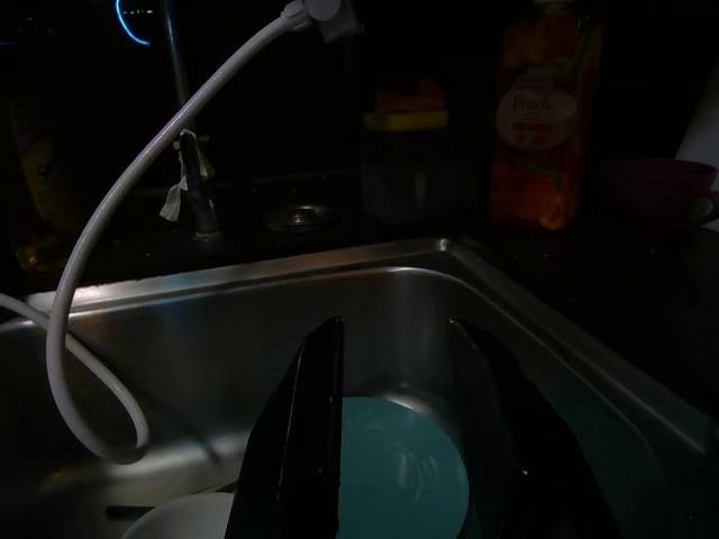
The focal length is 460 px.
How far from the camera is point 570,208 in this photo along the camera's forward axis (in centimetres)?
47.2

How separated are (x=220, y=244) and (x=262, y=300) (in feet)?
0.26

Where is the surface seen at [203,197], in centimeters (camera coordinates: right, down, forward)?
(-15.4, -6.4, 46.0)

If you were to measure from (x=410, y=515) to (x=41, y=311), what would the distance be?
15.30 inches

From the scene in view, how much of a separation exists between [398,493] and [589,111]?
40.9 cm

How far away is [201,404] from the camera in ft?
1.59

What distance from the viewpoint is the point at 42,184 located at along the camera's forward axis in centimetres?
42.5

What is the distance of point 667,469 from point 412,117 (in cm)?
37.9

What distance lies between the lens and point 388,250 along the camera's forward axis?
0.51 metres

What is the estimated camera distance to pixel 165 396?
47.0cm

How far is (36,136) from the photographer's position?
418mm

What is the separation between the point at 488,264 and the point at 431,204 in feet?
0.36

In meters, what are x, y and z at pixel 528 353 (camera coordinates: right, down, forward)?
(0.135, 0.073, 0.366)

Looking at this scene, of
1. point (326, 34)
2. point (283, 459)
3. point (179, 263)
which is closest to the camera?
point (283, 459)

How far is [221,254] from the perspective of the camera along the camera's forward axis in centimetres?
47.1

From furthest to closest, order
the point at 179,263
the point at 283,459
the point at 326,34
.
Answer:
1. the point at 179,263
2. the point at 326,34
3. the point at 283,459

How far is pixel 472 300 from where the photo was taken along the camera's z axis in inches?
17.59

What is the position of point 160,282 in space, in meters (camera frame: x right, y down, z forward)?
(-0.194, 0.021, 0.450)

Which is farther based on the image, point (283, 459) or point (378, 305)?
point (378, 305)

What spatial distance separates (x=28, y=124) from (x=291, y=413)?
464 mm

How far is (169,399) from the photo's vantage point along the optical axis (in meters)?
0.47

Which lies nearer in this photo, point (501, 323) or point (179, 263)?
point (501, 323)

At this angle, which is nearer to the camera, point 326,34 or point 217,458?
point 326,34
